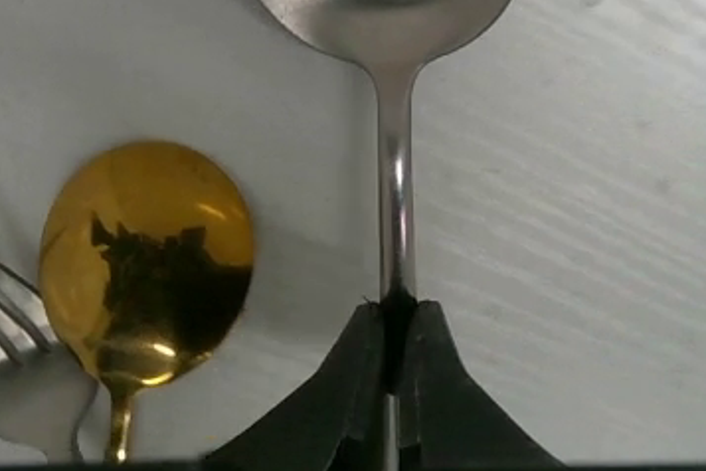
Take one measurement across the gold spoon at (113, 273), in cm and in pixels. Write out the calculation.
Actual span ≈ 4.0 cm
Opposite edges: (46, 219), (211, 353)
Span in the image = √((211 − 46)² + (353 − 219)²) = 213 px
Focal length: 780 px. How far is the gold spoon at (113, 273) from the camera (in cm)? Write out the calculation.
Distance from the camera = focal length × actual span ÷ span in the image = 780 × 4.0 ÷ 213 = 14.6 cm
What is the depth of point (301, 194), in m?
0.152
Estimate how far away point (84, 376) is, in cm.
16.0
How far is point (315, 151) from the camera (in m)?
0.150
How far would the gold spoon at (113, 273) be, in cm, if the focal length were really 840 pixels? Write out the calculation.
Distance from the camera = focal length × actual span ÷ span in the image = 840 × 4.0 ÷ 213 = 15.8 cm
